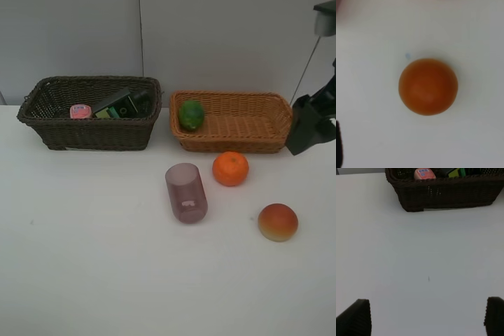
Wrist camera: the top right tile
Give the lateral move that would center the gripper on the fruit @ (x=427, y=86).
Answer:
left: 0.9 cm
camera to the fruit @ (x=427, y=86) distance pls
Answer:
~27.8 cm
